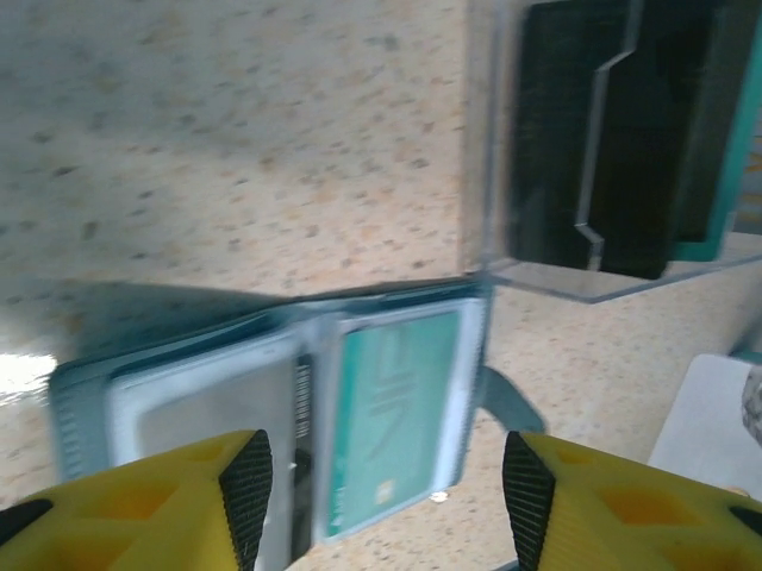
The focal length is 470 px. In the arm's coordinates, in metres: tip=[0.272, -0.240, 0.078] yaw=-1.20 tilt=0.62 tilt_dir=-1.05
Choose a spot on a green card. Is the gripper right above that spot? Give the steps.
Green card: at (399, 411)
Spot straight below the gripper: (279, 345)
Offset right in the image ≈ 0.046 m
Offset up in the image ≈ -0.045 m
Image right, in the arm's axes = (cos(yaw), sin(yaw)) = (cos(-1.20), sin(-1.20)) = (0.362, -0.932)
Image up, in the arm's axes = (-sin(yaw), cos(yaw)) = (0.932, 0.362)
Move = offset right × image right + offset up × image up = 0.046 × (0.362, -0.932) + (-0.045) × (0.932, 0.362) = (-0.025, -0.059) m
New position = tip + move = (0.272, -0.240) + (-0.025, -0.059) = (0.247, -0.299) m
Length of the move = √((-0.025)² + (-0.059)²) = 0.064 m
Lined up (within 0.02 m)? 0.064 ≥ 0.02, so no
